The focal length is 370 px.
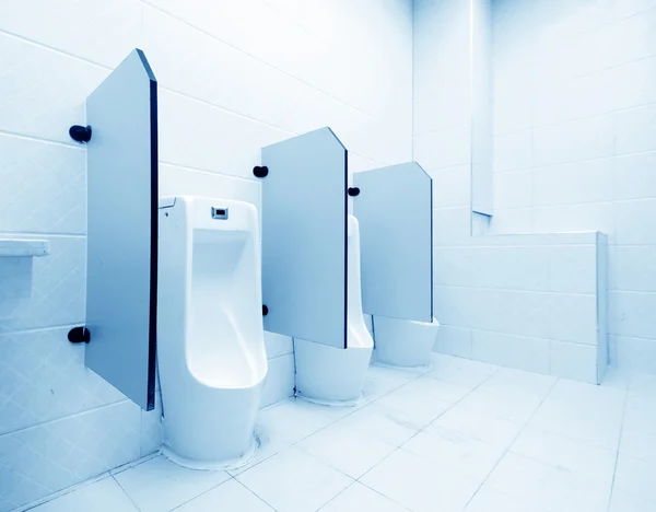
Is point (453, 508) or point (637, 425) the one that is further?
point (637, 425)

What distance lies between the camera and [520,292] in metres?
2.29

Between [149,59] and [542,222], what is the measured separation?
98.6 inches

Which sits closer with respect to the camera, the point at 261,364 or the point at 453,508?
the point at 453,508

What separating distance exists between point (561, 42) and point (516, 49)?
0.94ft

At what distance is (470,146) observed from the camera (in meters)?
2.50

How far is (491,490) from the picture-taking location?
3.62 feet

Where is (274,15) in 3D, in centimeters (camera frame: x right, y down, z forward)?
(-25, -113, 175)

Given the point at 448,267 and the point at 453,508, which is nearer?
the point at 453,508

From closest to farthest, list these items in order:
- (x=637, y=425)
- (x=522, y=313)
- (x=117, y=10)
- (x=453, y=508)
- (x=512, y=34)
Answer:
(x=453, y=508) → (x=117, y=10) → (x=637, y=425) → (x=522, y=313) → (x=512, y=34)

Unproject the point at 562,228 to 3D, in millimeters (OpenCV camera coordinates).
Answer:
(1575, -187, 2484)

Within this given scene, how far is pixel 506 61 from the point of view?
2.78 metres

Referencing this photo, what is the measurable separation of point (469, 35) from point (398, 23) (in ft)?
1.66

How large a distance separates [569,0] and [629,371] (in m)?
2.45

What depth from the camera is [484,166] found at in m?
2.68

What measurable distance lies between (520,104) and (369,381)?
2.24 meters

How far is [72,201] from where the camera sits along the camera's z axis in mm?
1128

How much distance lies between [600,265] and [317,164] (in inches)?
70.2

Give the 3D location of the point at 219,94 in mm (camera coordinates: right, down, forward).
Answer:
(-446, -661, 1516)

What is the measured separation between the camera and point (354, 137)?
2.24m

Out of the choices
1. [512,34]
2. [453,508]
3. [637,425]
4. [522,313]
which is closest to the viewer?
[453,508]

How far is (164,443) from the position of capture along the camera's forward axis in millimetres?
1332

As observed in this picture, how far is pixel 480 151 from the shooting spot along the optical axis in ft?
8.59
